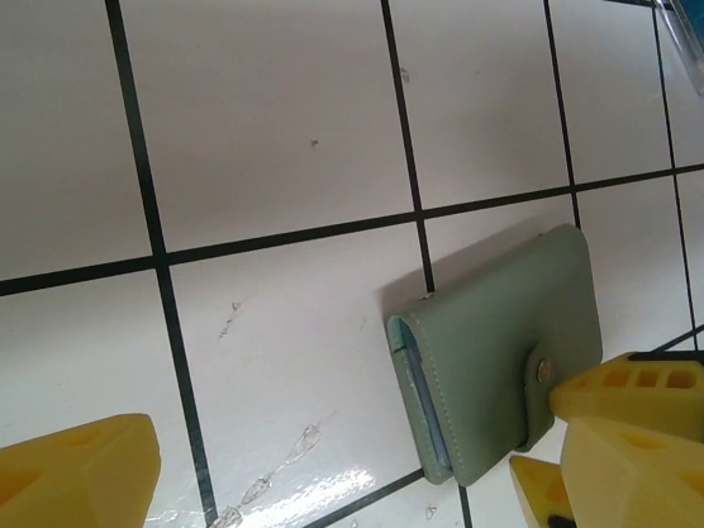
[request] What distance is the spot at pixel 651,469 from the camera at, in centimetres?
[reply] About 7.0 cm.
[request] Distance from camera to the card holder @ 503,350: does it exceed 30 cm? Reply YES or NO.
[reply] NO.
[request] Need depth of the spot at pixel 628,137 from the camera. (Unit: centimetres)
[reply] About 27.6 cm.
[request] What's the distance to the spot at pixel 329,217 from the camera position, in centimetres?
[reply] About 18.0 cm.
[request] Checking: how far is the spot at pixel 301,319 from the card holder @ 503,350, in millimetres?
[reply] About 84 mm.
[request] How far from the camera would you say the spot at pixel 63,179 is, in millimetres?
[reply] About 138 mm.
